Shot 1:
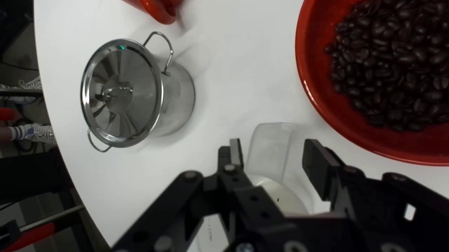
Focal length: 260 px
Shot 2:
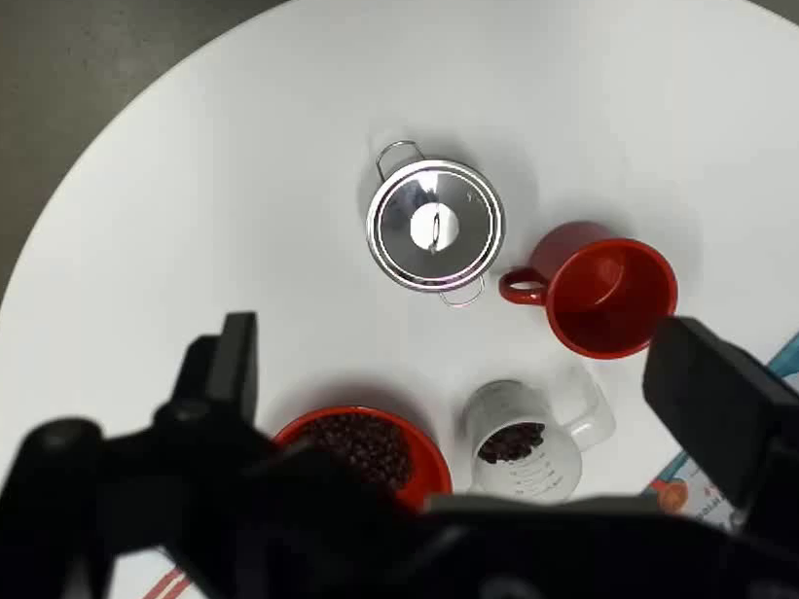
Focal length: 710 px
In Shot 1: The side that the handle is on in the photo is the left.
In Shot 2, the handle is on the right.
